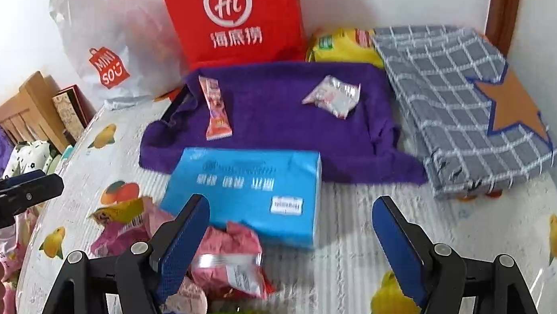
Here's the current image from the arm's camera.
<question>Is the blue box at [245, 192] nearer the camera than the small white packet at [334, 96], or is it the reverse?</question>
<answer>The blue box.</answer>
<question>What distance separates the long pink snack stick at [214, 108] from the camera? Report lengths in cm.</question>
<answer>36.0 centimetres from the camera.</answer>
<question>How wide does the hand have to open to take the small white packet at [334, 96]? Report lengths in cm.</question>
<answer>Maybe 6.8 centimetres.</answer>
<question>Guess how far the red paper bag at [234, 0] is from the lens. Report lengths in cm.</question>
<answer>About 34.5 centimetres from the camera.</answer>
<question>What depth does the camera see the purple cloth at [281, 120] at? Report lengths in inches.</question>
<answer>I'd estimate 14.1 inches.</answer>
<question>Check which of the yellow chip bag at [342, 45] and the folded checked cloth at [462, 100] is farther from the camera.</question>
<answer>Probably the yellow chip bag.</answer>
